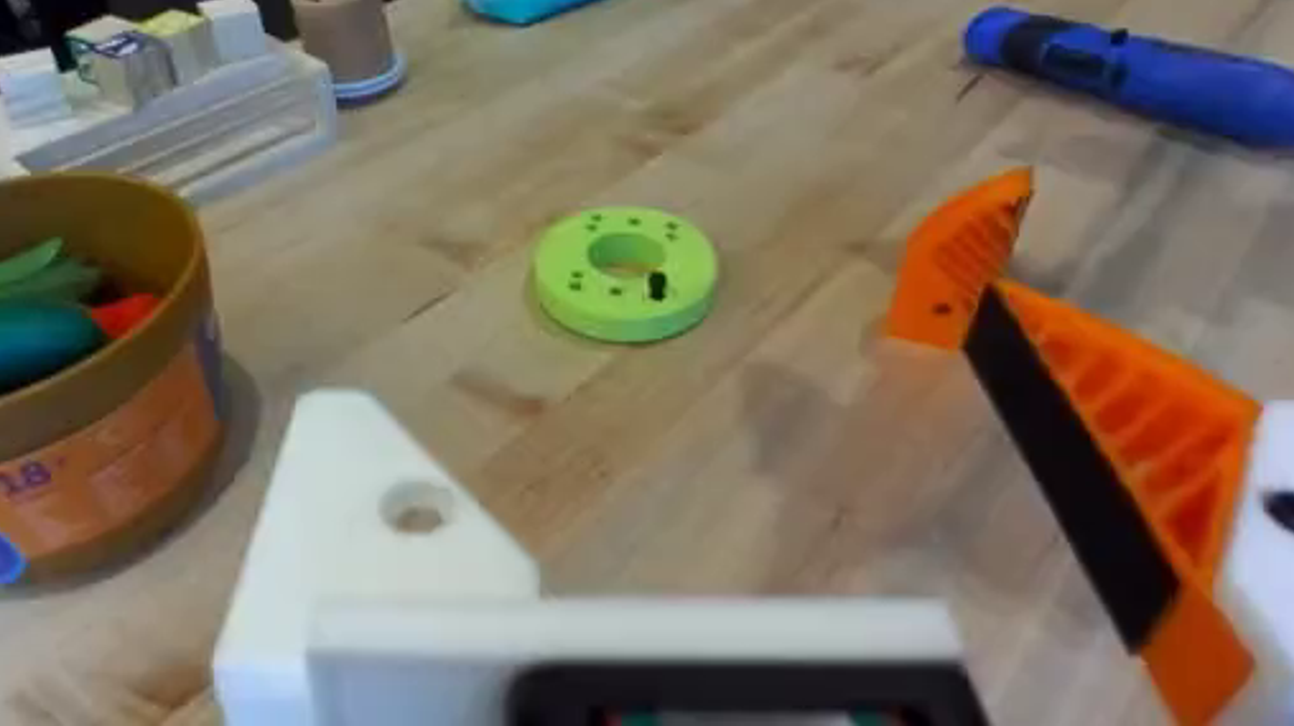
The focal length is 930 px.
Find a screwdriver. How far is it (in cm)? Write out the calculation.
Position in the image: (1221, 92)
Edges: (1148, 114), (1166, 43)
Size in pixels = sqrt((1166 - 1148)^2 + (114 - 43)^2) = 73 px
True size: about 4.3 cm
Depth = focal length * true size / size in pixels = 930 * 4.3 / 73 = 54.8 cm
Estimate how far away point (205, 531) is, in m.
0.352
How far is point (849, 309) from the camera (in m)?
0.442
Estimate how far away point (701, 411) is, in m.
0.394
